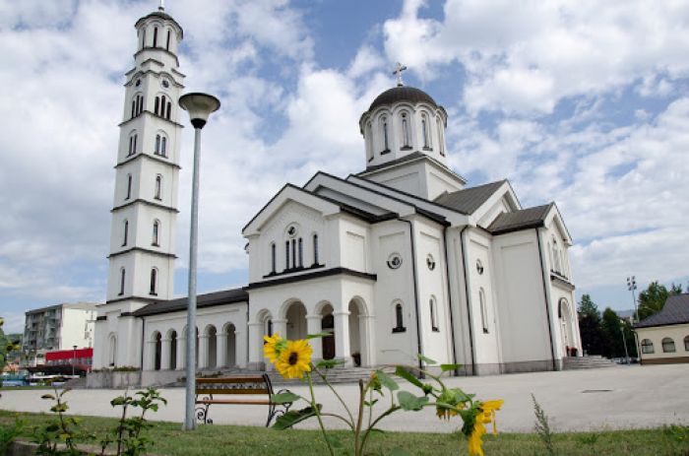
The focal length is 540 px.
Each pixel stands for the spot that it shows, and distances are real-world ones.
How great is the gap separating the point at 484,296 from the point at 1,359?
24.1 m

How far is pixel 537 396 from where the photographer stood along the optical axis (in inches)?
499

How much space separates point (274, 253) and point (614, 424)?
2098 centimetres

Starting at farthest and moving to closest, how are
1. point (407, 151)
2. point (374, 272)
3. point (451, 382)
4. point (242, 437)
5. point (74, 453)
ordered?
point (407, 151), point (374, 272), point (451, 382), point (242, 437), point (74, 453)

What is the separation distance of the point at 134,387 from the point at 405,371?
3282cm

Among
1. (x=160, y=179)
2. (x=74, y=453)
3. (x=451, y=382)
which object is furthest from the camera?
(x=160, y=179)

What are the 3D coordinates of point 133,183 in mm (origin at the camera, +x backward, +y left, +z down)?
(-38688, 15226, -3194)

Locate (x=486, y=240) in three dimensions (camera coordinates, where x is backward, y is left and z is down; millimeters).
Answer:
(-28922, -7668, 690)

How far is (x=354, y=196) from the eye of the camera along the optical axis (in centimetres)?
2897

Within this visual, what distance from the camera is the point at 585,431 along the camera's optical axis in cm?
708

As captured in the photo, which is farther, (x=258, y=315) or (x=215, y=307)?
(x=215, y=307)

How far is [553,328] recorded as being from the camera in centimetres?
2677

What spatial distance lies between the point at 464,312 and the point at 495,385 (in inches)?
366

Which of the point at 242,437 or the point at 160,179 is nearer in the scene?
the point at 242,437

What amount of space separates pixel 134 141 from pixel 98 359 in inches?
629

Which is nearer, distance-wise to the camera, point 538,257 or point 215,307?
point 538,257

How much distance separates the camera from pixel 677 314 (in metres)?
39.8

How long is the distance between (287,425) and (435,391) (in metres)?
0.78

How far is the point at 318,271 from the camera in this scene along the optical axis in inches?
976

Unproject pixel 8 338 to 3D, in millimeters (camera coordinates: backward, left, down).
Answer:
(-6742, 4224, 1385)

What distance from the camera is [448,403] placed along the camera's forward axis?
2.37 meters

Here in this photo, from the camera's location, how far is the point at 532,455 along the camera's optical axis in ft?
17.1

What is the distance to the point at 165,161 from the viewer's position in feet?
131
